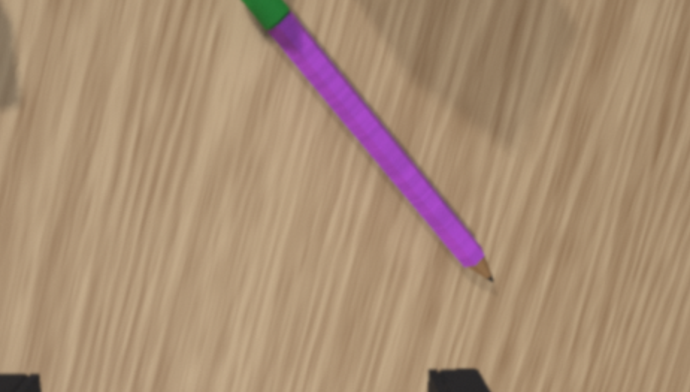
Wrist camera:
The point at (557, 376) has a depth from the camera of 27.3 centimetres.
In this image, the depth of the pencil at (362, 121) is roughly 21.4 centimetres.
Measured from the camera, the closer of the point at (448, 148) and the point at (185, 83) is the point at (185, 83).
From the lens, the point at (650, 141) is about 27.3 centimetres away.
